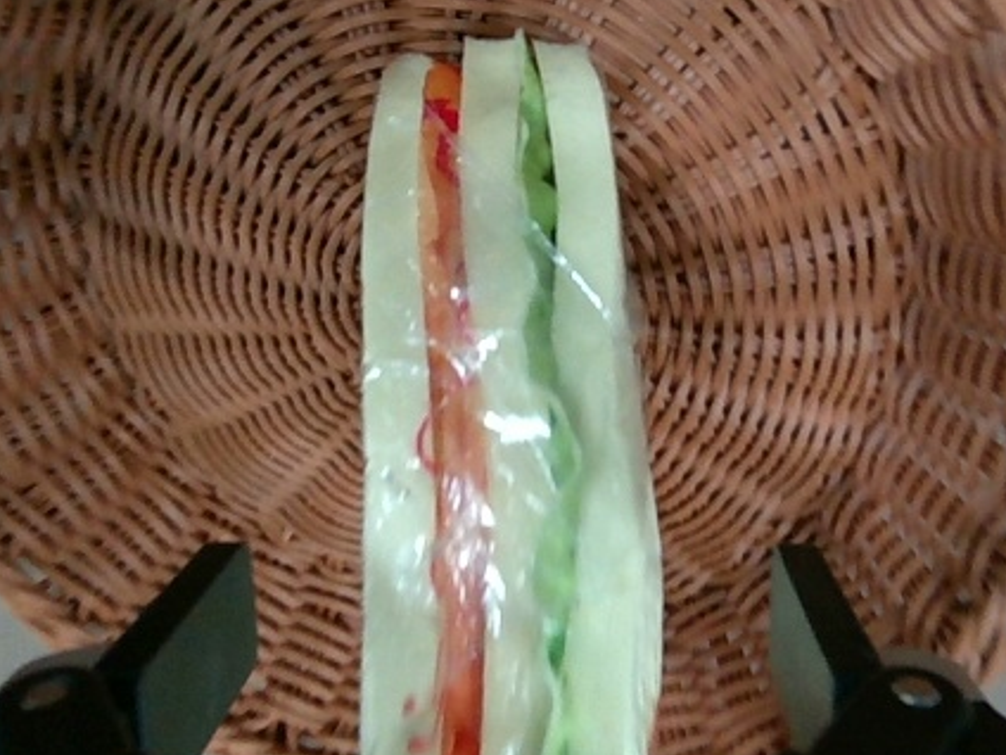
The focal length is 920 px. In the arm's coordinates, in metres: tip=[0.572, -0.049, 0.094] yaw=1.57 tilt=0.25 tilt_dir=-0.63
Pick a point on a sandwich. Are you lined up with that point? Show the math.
Sandwich: at (504, 471)
Spot straight below the gripper: (519, 561)
Gap right in the picture ≈ -0.002 m
Gap up in the picture ≈ 0.017 m
Picture right, in the arm's axes = (cos(yaw), sin(yaw)) = (cos(1.57), sin(1.57)) = (0.001, 1.000)
Picture up, in the arm's axes = (-sin(yaw), cos(yaw)) = (-1.000, 0.001)
Move = gap right · picture right + gap up · picture up = -0.002 · (0.001, 1.000) + 0.017 · (-1.000, 0.001) = (-0.017, -0.002) m
New position = tip + move = (0.572, -0.049) + (-0.017, -0.002) = (0.555, -0.051) m
Distance to move = √((-0.017)² + (-0.002)²) = 0.017 m
Lined up (within 0.02 m)? 0.017 < 0.02, so yes
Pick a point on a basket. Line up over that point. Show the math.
Basket: at (110, 160)
Spot straight below the gripper: (519, 561)
Gap right in the picture ≈ -0.122 m
Gap up in the picture ≈ 0.050 m
Picture right, in the arm's axes = (cos(yaw), sin(yaw)) = (cos(1.57), sin(1.57)) = (0.001, 1.000)
Picture up, in the arm's axes = (-sin(yaw), cos(yaw)) = (-1.000, 0.001)
Move = gap right · picture right + gap up · picture up = -0.122 · (0.001, 1.000) + 0.050 · (-1.000, 0.001) = (-0.050, -0.122) m
New position = tip + move = (0.572, -0.049) + (-0.050, -0.122) = (0.522, -0.171) m
Distance to move = √((-0.050)² + (-0.122)²) = 0.132 m
Lined up to begin with (within 0.02 m)? 0.132 ≥ 0.02, so no
